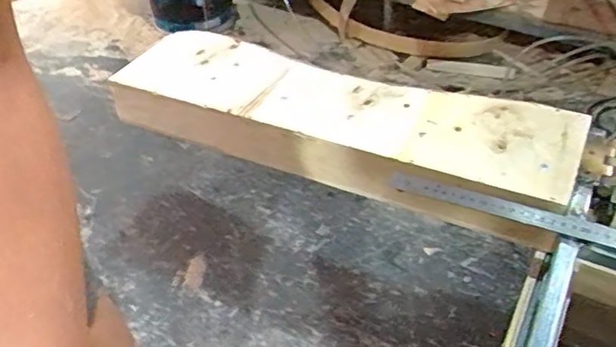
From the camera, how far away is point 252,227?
1147mm

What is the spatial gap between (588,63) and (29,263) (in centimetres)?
130.7

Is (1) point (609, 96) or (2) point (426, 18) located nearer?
(1) point (609, 96)

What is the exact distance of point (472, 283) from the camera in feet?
3.294

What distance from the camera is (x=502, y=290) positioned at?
0.980 meters

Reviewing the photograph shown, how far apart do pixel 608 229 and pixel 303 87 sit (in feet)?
1.286

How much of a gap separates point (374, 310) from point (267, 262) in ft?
0.712

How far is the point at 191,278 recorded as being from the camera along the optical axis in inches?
41.45

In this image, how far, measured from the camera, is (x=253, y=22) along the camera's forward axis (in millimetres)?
1788

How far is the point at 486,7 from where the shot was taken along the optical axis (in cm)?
133.8

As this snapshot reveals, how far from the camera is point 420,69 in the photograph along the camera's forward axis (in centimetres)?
147.0

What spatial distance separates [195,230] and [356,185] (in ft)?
1.764

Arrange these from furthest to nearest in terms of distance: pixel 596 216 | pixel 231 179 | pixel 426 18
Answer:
pixel 426 18 → pixel 231 179 → pixel 596 216

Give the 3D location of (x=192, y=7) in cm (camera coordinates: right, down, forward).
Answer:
(-31.0, -44.6, 157.7)

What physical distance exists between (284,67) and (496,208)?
1.168 ft

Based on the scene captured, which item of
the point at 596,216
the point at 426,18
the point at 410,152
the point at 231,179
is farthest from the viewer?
the point at 426,18

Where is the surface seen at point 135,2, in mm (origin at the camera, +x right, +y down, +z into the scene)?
(-547, -542, 1856)

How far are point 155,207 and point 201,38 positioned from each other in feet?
1.458

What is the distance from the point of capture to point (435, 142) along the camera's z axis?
26.53 inches

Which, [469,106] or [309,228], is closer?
[469,106]

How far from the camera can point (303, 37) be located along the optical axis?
1.651 meters

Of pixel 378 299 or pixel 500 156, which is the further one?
pixel 378 299

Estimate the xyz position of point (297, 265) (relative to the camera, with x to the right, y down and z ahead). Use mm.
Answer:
(-18, 166, 1062)
